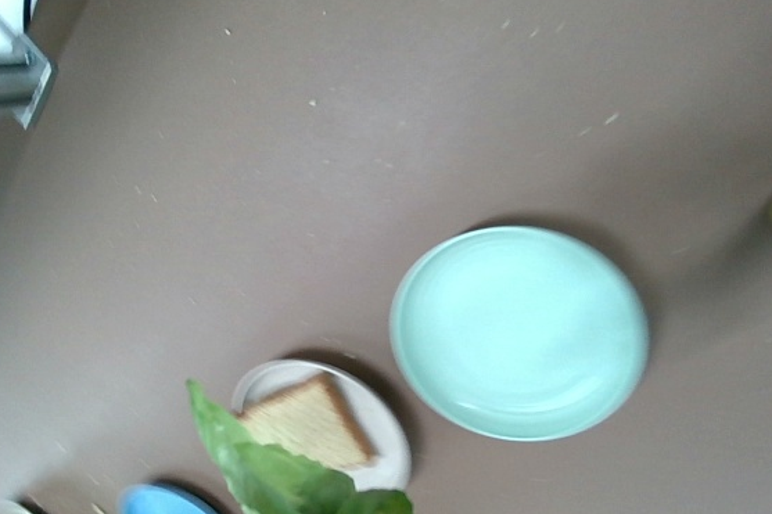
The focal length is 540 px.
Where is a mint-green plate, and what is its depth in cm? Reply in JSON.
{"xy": [519, 329], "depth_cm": 45.1}
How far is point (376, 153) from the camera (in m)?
0.428
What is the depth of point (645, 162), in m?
0.365
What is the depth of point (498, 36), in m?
0.360
